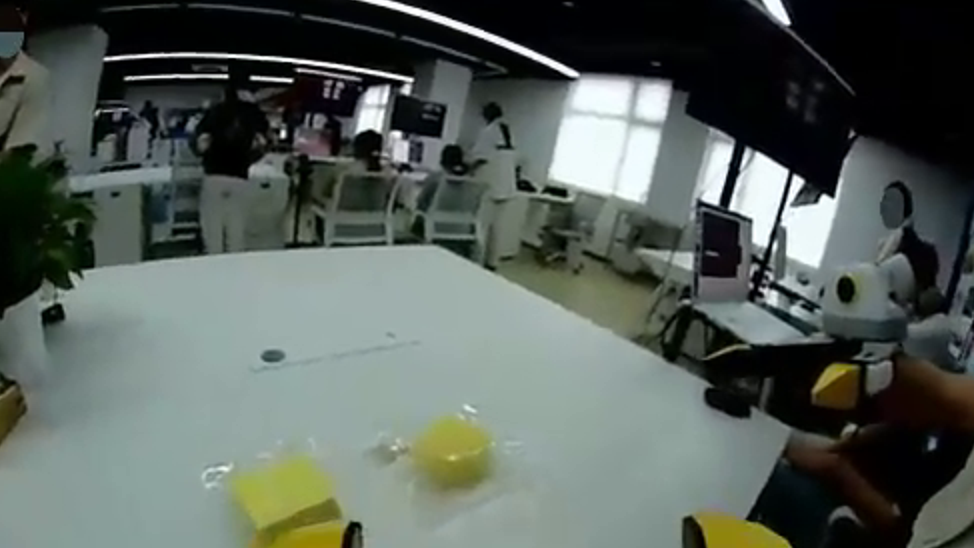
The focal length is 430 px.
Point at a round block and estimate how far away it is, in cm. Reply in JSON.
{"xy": [453, 447], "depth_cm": 42.9}
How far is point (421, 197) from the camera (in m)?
3.189
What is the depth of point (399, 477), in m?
0.419
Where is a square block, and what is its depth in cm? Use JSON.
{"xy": [283, 495], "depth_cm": 30.1}
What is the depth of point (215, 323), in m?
0.598
